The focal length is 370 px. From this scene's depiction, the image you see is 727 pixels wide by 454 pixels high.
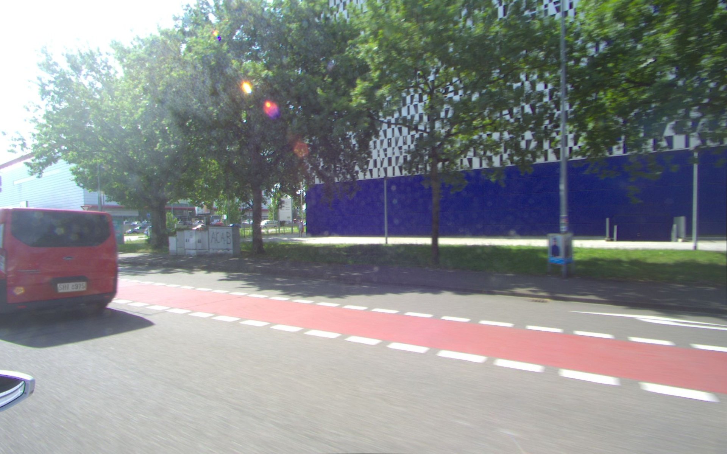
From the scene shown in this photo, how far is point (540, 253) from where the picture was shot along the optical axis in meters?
16.3

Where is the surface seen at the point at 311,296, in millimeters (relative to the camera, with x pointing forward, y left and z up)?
(8999, 1261, -1461)

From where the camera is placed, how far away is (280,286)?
34.5 ft

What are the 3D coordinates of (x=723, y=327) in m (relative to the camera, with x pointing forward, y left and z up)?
(6.10, -5.90, -1.48)

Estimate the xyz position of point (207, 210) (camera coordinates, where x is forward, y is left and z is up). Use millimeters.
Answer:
(48771, 20558, 2987)

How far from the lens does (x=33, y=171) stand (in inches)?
863

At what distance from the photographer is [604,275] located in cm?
1083

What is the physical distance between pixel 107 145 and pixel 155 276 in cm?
1547

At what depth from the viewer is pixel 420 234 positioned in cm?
2978

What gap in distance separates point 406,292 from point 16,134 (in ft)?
83.1

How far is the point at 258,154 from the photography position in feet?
63.3

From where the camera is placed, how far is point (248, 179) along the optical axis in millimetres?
18365

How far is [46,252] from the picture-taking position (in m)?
6.21

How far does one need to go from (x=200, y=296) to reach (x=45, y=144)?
21.9 meters

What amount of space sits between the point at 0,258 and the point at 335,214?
28.7 m

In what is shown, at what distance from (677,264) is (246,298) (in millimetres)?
14094

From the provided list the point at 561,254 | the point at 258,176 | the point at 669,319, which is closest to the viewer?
the point at 669,319

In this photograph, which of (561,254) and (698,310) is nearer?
(698,310)

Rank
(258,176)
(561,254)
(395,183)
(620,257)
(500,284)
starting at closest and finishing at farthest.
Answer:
(500,284) → (561,254) → (620,257) → (258,176) → (395,183)

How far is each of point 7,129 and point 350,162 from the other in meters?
19.9

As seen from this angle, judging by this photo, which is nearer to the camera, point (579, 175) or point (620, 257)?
point (620, 257)

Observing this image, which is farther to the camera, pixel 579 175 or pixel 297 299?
pixel 579 175

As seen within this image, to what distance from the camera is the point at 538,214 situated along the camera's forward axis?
25.0m
